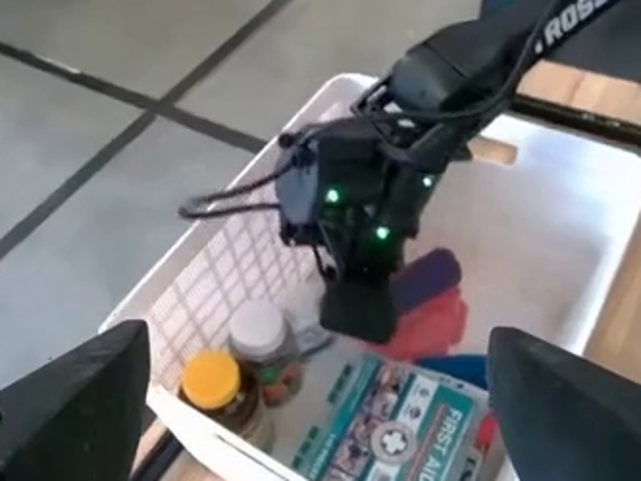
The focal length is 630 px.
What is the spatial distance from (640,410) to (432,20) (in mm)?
2813

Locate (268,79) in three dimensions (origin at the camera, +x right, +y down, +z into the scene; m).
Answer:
(-0.212, -0.640, 2.489)

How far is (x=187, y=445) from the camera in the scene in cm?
54.9

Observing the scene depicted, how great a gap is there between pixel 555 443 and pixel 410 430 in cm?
43.9

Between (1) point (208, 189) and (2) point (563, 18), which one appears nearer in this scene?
(2) point (563, 18)

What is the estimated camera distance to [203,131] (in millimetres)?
2305

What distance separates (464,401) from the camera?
1.718 ft

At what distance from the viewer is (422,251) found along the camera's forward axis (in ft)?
2.42

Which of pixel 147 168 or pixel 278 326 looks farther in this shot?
pixel 147 168

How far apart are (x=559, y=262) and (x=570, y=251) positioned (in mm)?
23

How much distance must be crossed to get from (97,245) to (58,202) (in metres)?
0.28

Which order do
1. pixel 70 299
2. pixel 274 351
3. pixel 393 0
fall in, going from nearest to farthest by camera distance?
pixel 274 351, pixel 70 299, pixel 393 0

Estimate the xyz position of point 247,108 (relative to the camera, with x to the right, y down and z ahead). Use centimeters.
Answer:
(-28.4, -50.2, 237.4)

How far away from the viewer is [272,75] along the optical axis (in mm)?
2507

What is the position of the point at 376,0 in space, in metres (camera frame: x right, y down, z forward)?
(0.244, -1.074, 2.835)

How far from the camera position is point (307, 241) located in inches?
20.59

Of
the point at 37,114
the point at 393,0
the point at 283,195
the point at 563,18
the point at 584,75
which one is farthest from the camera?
the point at 393,0

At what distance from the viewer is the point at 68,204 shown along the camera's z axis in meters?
2.10

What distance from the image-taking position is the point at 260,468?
0.40 m

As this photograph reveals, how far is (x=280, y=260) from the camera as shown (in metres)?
0.64

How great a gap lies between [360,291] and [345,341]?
170 millimetres

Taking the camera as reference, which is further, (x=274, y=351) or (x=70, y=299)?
(x=70, y=299)

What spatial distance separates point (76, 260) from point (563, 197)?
1.68 meters
